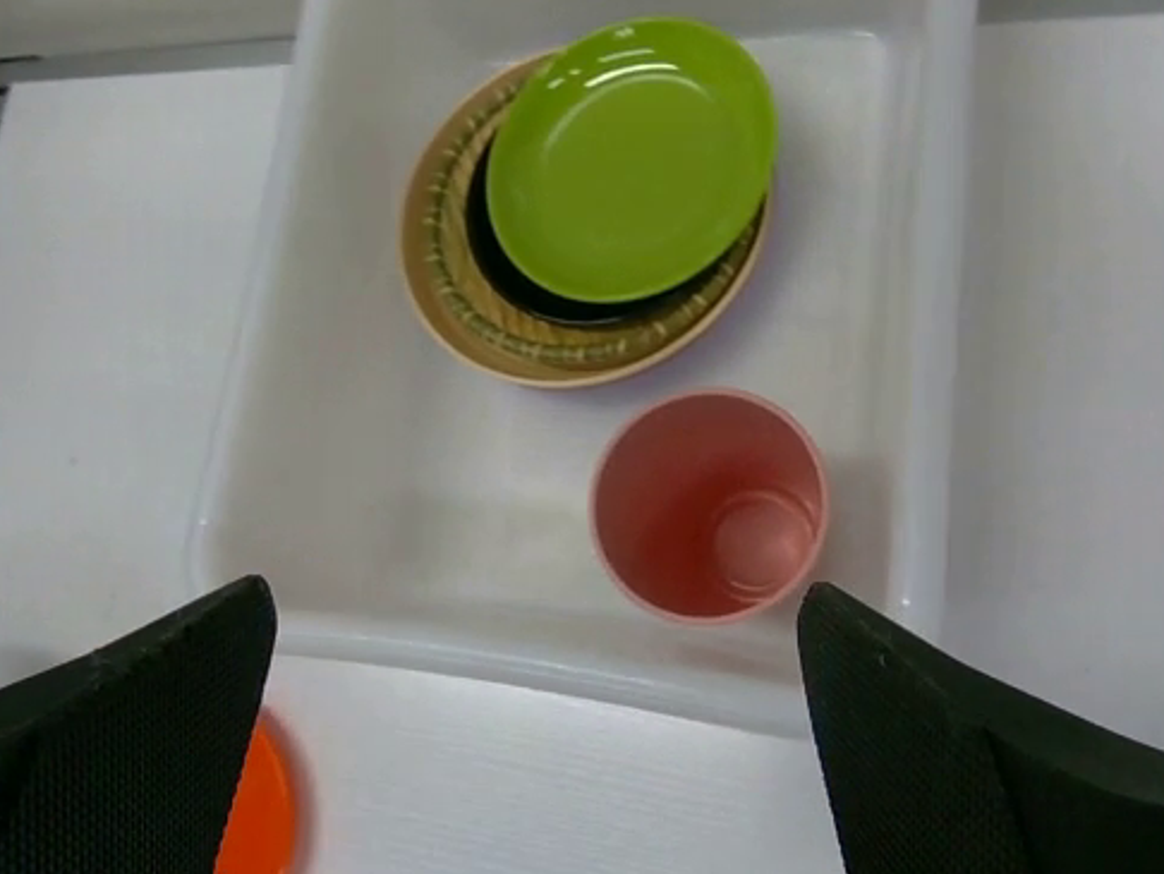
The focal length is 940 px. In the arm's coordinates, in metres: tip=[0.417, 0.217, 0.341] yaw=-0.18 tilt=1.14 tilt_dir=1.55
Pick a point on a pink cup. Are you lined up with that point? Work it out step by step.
Pink cup: at (710, 499)
Where the gripper would land, going straight down: (751, 664)
Gap right in the image ≈ -0.029 m
Gap up in the image ≈ 0.080 m
Image right, in the arm's axes = (cos(yaw), sin(yaw)) = (cos(-0.18), sin(-0.18)) = (0.984, -0.179)
Image up, in the arm's axes = (-sin(yaw), cos(yaw)) = (0.179, 0.984)
Move = gap right × image right + gap up × image up = -0.029 × (0.984, -0.179) + 0.080 × (0.179, 0.984) = (-0.014, 0.084) m
Target = tip + move = (0.417, 0.217) + (-0.014, 0.084) = (0.403, 0.301) m
Length of the move = √((-0.014)² + 0.084²) = 0.085 m
Lined up (within 0.02 m)? 0.085 ≥ 0.02, so no
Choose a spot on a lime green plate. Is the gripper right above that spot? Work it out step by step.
Lime green plate: at (631, 156)
Where the gripper would land, going straight down: (751, 664)
Gap right in the image ≈ -0.059 m
Gap up in the image ≈ 0.256 m
Image right, in the arm's axes = (cos(yaw), sin(yaw)) = (cos(-0.18), sin(-0.18)) = (0.984, -0.179)
Image up, in the arm's axes = (-sin(yaw), cos(yaw)) = (0.179, 0.984)
Move = gap right × image right + gap up × image up = -0.059 × (0.984, -0.179) + 0.256 × (0.179, 0.984) = (-0.012, 0.262) m
Target = tip + move = (0.417, 0.217) + (-0.012, 0.262) = (0.405, 0.479) m
Length of the move = √((-0.012)² + 0.262²) = 0.262 m
Lined up (within 0.02 m)? 0.262 ≥ 0.02, so no
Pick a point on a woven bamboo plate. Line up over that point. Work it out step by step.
Woven bamboo plate: at (504, 341)
Where the gripper would land, going straight down: (751, 664)
Gap right in the image ≈ -0.128 m
Gap up in the image ≈ 0.166 m
Image right, in the arm's axes = (cos(yaw), sin(yaw)) = (cos(-0.18), sin(-0.18)) = (0.984, -0.179)
Image up, in the arm's axes = (-sin(yaw), cos(yaw)) = (0.179, 0.984)
Move = gap right × image right + gap up × image up = -0.128 × (0.984, -0.179) + 0.166 × (0.179, 0.984) = (-0.096, 0.186) m
Target = tip + move = (0.417, 0.217) + (-0.096, 0.186) = (0.321, 0.403) m
Length of the move = √((-0.096)² + 0.186²) = 0.209 m
Already lined up (within 0.02 m)? 0.209 ≥ 0.02, so no
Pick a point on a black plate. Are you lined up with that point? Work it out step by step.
Black plate: at (496, 269)
Where the gripper would land, going straight down: (751, 664)
Gap right in the image ≈ -0.132 m
Gap up in the image ≈ 0.206 m
Image right, in the arm's axes = (cos(yaw), sin(yaw)) = (cos(-0.18), sin(-0.18)) = (0.984, -0.179)
Image up, in the arm's axes = (-sin(yaw), cos(yaw)) = (0.179, 0.984)
Move = gap right × image right + gap up × image up = -0.132 × (0.984, -0.179) + 0.206 × (0.179, 0.984) = (-0.093, 0.226) m
Target = tip + move = (0.417, 0.217) + (-0.093, 0.226) = (0.324, 0.443) m
Length of the move = √((-0.093)² + 0.226²) = 0.244 m
Lined up (within 0.02 m)? 0.244 ≥ 0.02, so no
